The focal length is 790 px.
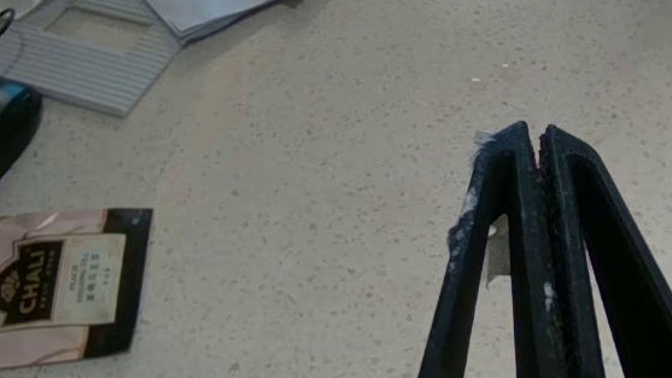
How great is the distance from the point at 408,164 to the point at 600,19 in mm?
179

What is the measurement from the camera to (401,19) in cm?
53.2

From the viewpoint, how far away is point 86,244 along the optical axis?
44.8 cm

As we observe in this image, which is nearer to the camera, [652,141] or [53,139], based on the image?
[652,141]

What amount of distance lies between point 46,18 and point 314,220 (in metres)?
0.266

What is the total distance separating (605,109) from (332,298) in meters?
0.203

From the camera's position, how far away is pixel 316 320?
0.400 meters

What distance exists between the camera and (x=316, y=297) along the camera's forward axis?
0.408m

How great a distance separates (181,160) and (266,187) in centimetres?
5.8

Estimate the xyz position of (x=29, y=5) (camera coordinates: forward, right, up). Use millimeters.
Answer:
(568, -206, 126)

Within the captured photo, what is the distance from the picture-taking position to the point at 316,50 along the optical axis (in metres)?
0.524

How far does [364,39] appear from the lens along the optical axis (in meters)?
0.525

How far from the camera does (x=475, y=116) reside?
46.8 centimetres

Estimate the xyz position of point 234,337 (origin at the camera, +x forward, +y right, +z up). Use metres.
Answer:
(0.403, -0.049, -0.075)

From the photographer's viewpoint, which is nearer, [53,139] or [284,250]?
[284,250]

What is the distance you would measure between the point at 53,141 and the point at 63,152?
0.012 metres

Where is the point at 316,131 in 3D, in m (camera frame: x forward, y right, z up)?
(0.479, -0.010, 0.035)

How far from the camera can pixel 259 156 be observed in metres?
0.472

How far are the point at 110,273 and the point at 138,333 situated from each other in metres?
0.042

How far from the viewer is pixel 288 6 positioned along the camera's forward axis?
0.556 m
